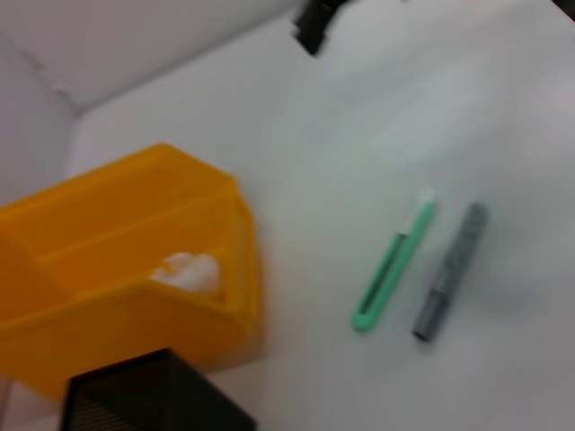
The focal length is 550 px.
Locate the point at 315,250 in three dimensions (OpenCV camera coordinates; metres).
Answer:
(0.028, 0.027, 0.453)

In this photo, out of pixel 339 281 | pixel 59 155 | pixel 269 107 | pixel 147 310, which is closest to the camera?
pixel 147 310

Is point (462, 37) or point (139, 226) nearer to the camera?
point (139, 226)

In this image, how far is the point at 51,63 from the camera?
29.06 inches

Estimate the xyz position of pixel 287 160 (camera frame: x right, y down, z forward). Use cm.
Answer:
(0.6, -5.7, 54.1)

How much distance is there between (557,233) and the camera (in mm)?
372

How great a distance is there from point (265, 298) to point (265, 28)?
0.431 metres

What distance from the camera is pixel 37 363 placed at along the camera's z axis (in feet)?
1.335

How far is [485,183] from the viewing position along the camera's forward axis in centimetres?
42.3

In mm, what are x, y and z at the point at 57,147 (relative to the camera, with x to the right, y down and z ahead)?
(-294, -92, 723)

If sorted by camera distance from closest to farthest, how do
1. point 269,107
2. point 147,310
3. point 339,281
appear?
point 147,310 → point 339,281 → point 269,107

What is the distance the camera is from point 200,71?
2.399 feet

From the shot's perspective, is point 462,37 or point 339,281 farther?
point 462,37

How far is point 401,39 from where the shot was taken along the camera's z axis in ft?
1.936

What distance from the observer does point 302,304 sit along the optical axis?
423 millimetres

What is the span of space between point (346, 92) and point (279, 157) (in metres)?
0.100

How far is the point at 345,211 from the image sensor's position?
46.7 centimetres

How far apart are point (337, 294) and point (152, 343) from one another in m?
0.140

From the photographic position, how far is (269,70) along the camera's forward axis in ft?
2.170

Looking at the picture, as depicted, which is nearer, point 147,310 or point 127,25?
point 147,310

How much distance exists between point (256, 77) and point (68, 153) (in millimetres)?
279

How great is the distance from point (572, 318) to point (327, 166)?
0.248 meters

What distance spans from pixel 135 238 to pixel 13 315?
0.115 m
